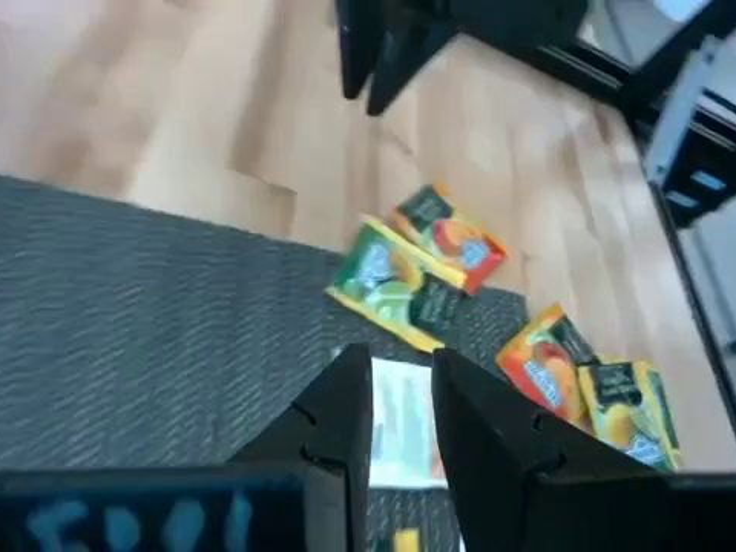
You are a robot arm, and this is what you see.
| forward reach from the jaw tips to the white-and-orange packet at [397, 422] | 118 mm |
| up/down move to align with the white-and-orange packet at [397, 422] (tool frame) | 100 mm down |
